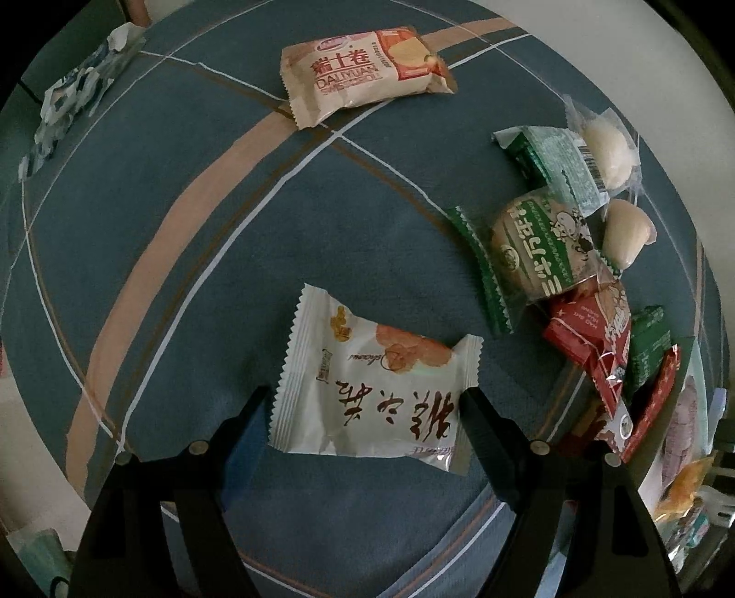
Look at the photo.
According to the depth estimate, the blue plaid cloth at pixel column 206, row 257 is 4.7 inches from the camera.
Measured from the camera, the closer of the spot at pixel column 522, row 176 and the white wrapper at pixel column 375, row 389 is the white wrapper at pixel column 375, row 389.
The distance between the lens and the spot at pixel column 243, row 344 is 4.7 inches.
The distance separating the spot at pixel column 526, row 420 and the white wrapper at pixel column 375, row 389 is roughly 3.9 inches.
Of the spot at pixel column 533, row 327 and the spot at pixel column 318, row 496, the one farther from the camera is the spot at pixel column 533, row 327.
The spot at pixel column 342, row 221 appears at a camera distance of 5.1 inches.
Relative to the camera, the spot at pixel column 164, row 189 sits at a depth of 4.5 inches.
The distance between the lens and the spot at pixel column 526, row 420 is 5.3 inches.
